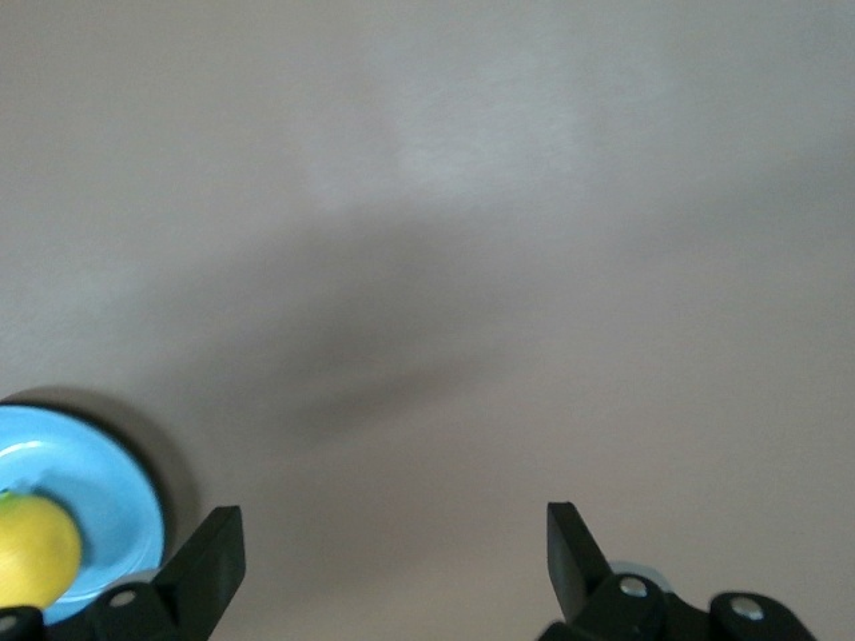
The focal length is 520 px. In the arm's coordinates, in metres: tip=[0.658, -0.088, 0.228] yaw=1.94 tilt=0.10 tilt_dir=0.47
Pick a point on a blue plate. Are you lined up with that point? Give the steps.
Blue plate: at (87, 469)
Where the gripper would land: (409, 335)
Error right in the picture ≈ -0.253 m
Error up in the picture ≈ -0.100 m
Picture right, in the arm's axes = (cos(yaw), sin(yaw)) = (cos(1.94), sin(1.94)) = (-0.361, 0.933)
Picture up, in the arm's axes = (-sin(yaw), cos(yaw)) = (-0.933, -0.361)
Move = error right × picture right + error up × picture up = -0.253 × (-0.361, 0.933) + (-0.100) × (-0.933, -0.361) = (0.185, -0.200) m
Goal = tip + move = (0.658, -0.088) + (0.185, -0.200) = (0.843, -0.288) m
Length of the move = √(0.185² + (-0.200)²) = 0.272 m
Lined up (within 0.02 m)? 0.272 ≥ 0.02, so no
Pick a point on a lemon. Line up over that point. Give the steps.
Lemon: at (31, 548)
Where the gripper would land: (409, 335)
Error right in the picture ≈ -0.268 m
Error up in the picture ≈ -0.135 m
Picture right, in the arm's axes = (cos(yaw), sin(yaw)) = (cos(1.94), sin(1.94)) = (-0.361, 0.933)
Picture up, in the arm's axes = (-sin(yaw), cos(yaw)) = (-0.933, -0.361)
Move = error right × picture right + error up × picture up = -0.268 × (-0.361, 0.933) + (-0.135) × (-0.933, -0.361) = (0.223, -0.201) m
Goal = tip + move = (0.658, -0.088) + (0.223, -0.201) = (0.881, -0.289) m
Length of the move = √(0.223² + (-0.201)²) = 0.300 m
Lined up before moving (within 0.02 m)? 0.300 ≥ 0.02, so no
